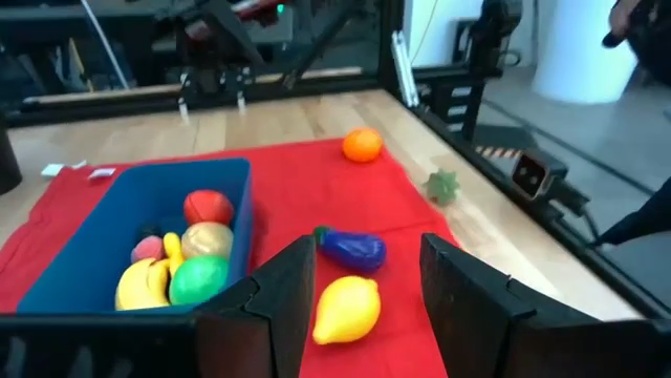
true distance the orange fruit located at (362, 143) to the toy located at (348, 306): 267mm
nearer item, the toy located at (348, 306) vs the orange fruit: the toy
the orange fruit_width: 53mm
